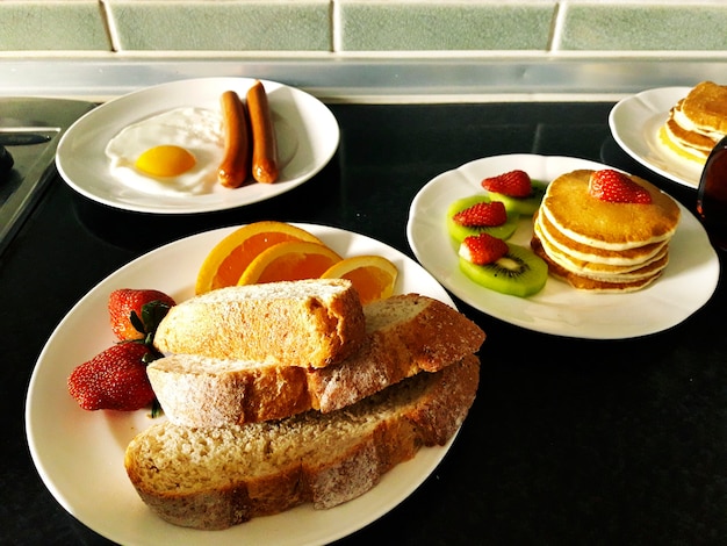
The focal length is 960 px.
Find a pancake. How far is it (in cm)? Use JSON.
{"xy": [603, 236], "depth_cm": 63.1}
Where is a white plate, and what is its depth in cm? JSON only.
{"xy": [558, 294], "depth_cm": 64.1}
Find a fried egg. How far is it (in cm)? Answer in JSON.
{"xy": [170, 152], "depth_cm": 73.9}
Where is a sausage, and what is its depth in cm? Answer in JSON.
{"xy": [263, 136], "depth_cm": 74.5}
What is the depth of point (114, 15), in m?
0.789
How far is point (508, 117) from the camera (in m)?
0.838
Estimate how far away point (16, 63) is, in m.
0.811
